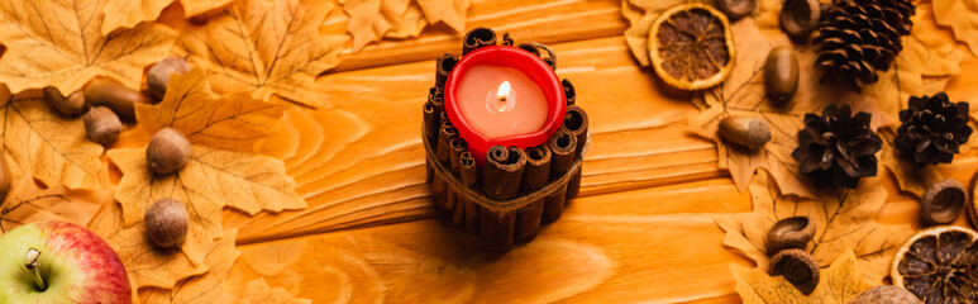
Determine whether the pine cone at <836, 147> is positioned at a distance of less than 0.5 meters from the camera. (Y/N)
N
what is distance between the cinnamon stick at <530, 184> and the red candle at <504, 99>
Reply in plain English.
Just about 0.041 meters.
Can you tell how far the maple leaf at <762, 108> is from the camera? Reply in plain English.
0.727 meters from the camera.
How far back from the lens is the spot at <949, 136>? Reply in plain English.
It's 0.696 meters away.
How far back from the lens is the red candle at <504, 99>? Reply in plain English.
Around 0.637 meters.
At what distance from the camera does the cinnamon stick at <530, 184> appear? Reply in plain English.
The depth is 0.640 meters.
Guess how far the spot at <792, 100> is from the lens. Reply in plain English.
0.730 meters, roughly.
